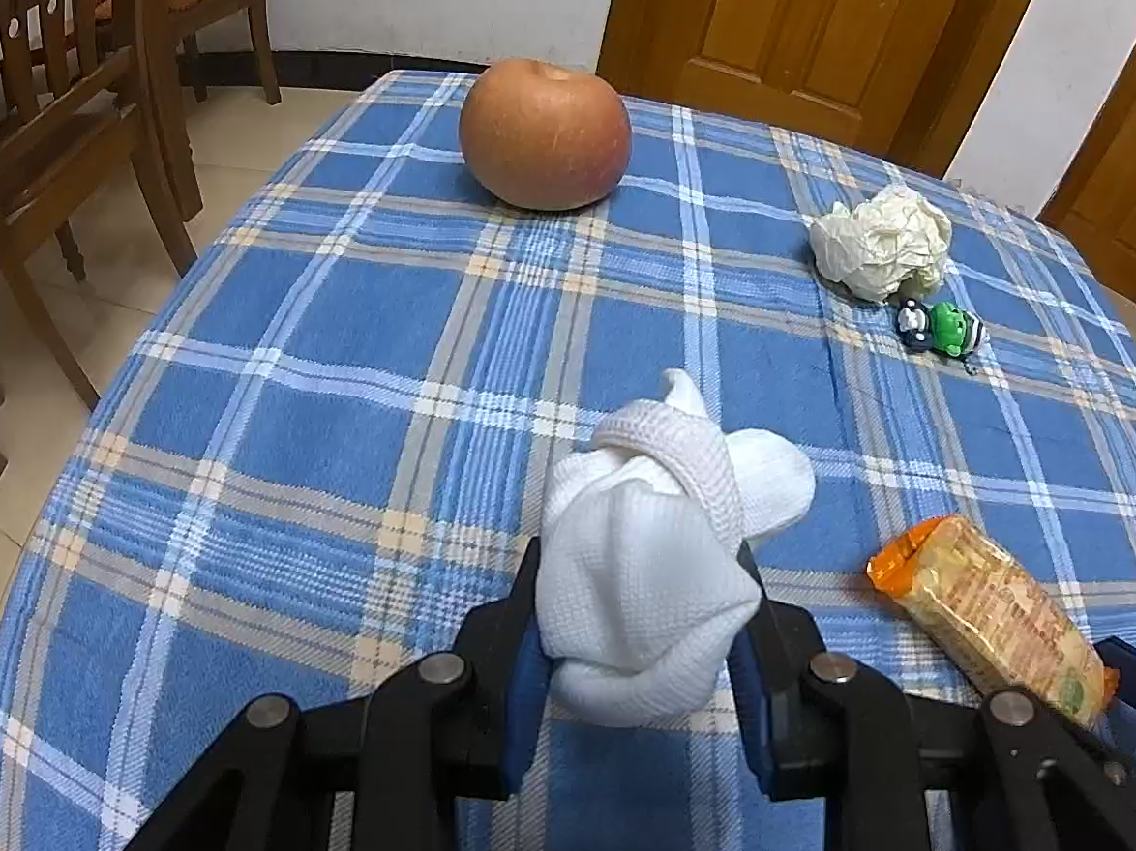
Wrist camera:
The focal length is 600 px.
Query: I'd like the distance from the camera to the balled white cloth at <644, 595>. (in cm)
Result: 8.8 centimeters
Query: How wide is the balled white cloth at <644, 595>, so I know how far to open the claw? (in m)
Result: 0.041 meters
